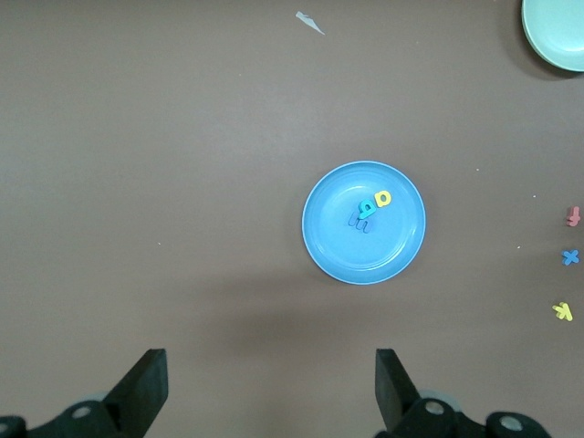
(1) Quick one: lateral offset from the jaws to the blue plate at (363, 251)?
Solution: right: 12.2 cm
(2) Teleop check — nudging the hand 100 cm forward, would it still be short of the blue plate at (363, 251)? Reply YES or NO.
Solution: NO
